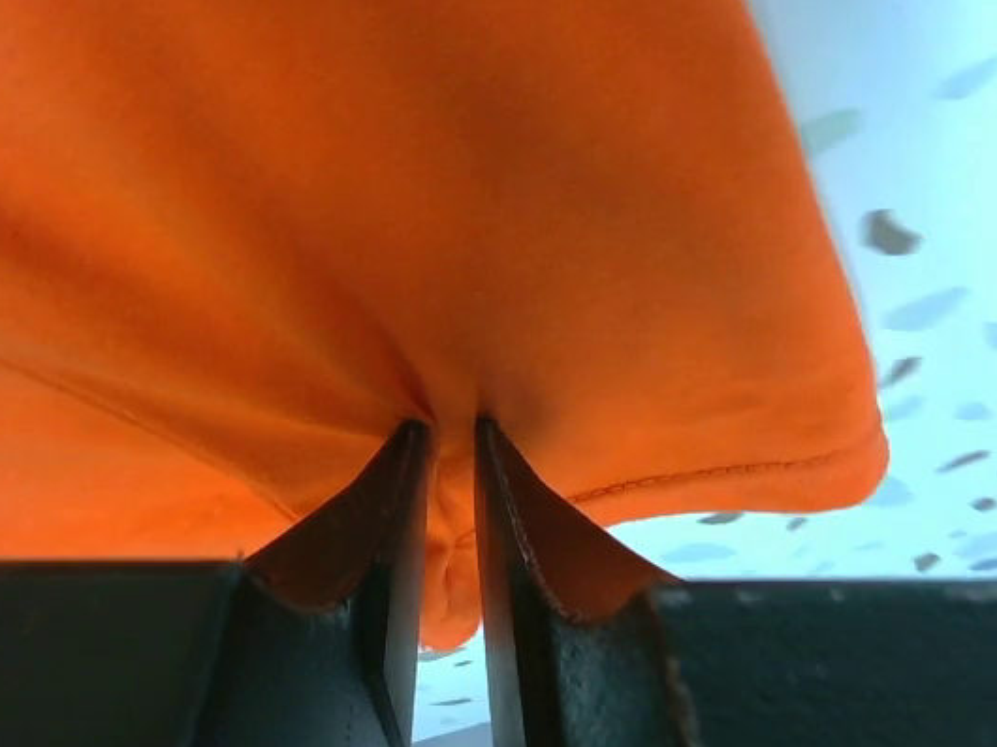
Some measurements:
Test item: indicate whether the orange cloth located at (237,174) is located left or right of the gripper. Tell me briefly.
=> Left, as far as I can tell.
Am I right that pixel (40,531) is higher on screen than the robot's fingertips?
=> No.
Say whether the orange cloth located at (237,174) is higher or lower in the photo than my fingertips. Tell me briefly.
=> The orange cloth located at (237,174) is higher in the photo.
